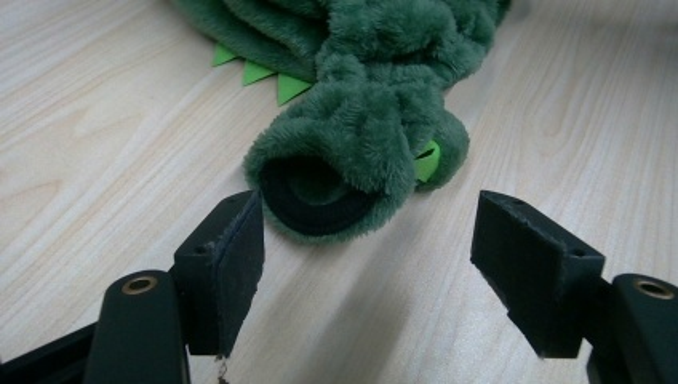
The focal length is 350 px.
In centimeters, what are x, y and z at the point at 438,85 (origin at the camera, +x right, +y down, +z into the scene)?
(4.2, -4.5, 14.6)

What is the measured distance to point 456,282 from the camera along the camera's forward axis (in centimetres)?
13.4

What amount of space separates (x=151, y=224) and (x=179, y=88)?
70mm

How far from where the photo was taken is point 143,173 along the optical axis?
14.3 centimetres

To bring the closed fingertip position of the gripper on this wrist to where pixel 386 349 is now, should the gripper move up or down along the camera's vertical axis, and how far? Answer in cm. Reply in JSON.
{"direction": "down", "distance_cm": 4.8}

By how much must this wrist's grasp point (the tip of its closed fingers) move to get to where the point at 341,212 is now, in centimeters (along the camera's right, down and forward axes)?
(-0.9, -0.1, 0.8)

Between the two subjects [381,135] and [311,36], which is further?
[311,36]

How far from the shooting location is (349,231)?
121mm

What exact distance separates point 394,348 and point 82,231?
0.123 meters

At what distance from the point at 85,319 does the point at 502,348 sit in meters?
0.146

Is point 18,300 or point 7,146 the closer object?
point 18,300

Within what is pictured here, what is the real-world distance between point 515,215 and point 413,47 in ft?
0.302

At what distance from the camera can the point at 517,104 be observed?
182 mm

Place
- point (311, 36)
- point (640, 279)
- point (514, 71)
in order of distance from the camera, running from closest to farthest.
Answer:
point (640, 279) → point (311, 36) → point (514, 71)

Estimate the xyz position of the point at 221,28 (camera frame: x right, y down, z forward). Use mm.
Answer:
(-59, -82, 173)

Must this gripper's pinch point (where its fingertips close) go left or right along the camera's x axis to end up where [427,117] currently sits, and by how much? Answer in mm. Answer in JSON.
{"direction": "right", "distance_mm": 23}

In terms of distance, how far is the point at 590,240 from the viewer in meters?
0.148

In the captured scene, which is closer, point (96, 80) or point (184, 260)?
point (184, 260)

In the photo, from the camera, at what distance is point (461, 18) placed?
0.529 ft

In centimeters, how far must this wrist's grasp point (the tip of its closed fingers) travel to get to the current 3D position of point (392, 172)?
1.6

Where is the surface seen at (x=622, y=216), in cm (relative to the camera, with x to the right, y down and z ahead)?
(12.9, 1.1, 15.6)

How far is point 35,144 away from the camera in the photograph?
14.4cm

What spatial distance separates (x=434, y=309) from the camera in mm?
129

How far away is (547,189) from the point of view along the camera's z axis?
15.9 cm

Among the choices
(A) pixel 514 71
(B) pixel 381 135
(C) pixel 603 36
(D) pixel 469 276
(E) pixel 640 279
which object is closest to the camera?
(E) pixel 640 279

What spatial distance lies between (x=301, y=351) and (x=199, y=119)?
109 millimetres

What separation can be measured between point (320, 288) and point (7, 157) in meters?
0.138
